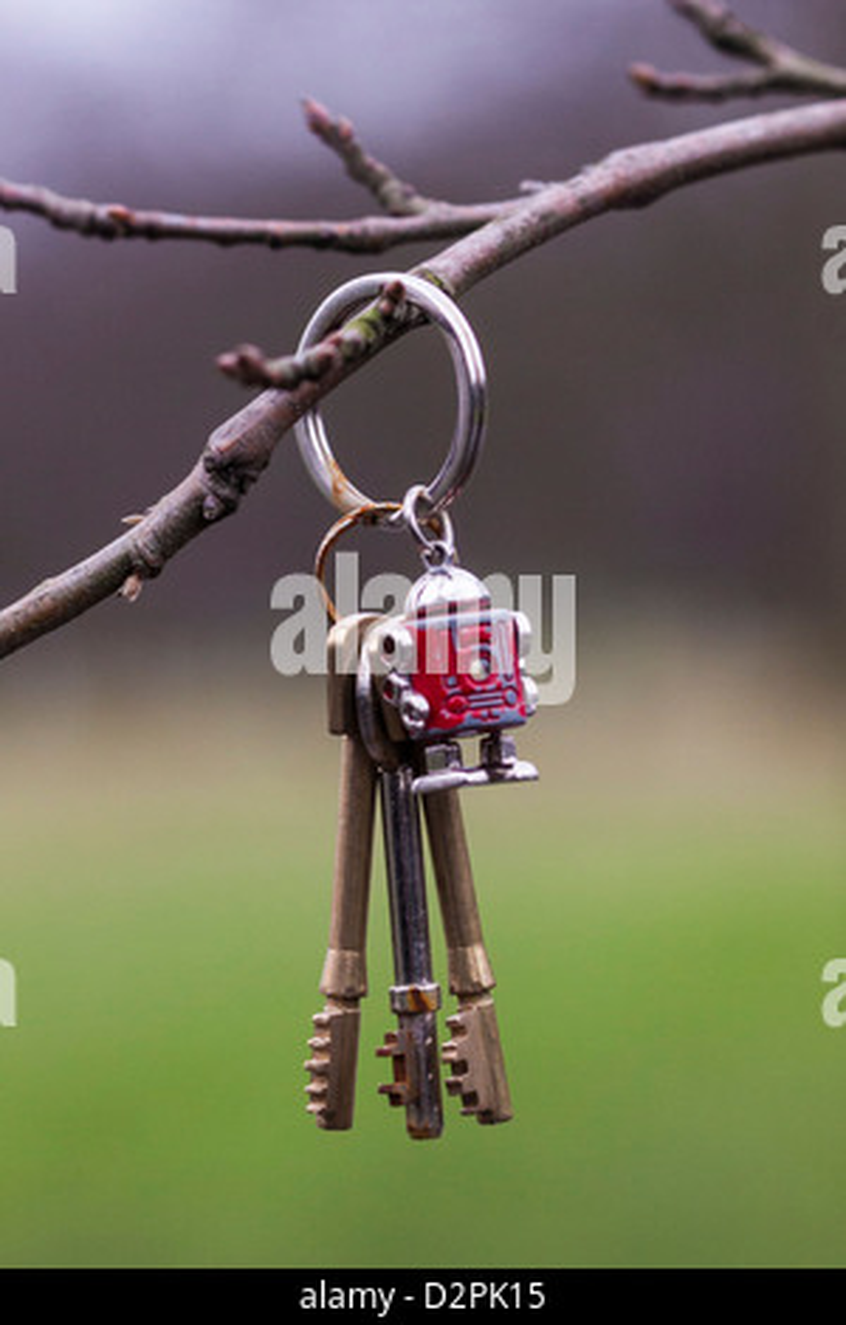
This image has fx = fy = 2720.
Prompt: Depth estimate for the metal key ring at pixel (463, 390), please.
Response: Approximately 36 cm

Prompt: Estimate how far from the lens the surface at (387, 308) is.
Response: Approximately 35 cm

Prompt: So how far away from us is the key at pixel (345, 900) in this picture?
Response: Approximately 36 cm

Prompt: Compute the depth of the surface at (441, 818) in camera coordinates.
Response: Approximately 37 cm

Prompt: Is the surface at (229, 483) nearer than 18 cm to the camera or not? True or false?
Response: False

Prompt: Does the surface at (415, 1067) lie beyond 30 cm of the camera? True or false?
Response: True

